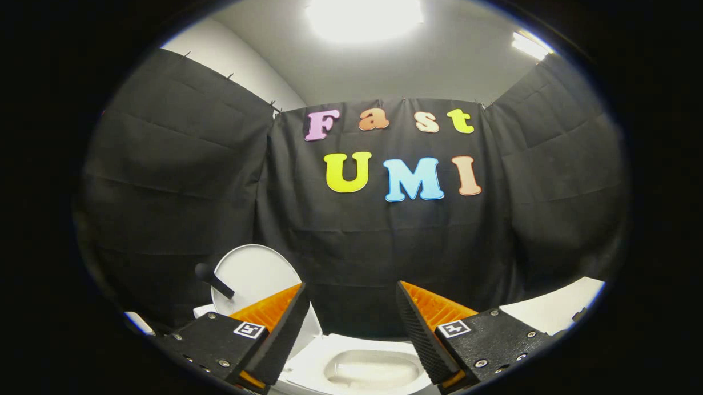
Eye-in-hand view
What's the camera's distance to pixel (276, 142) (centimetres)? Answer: Somewhere near 139.2 centimetres.
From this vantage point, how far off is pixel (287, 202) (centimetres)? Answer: I'd estimate 120.8 centimetres.
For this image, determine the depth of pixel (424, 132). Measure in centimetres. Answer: Approximately 122.5 centimetres.
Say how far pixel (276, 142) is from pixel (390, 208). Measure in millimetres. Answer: 1079 millimetres
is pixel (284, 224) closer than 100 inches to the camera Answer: yes
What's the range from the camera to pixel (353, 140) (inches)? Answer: Depth: 51.5 inches.
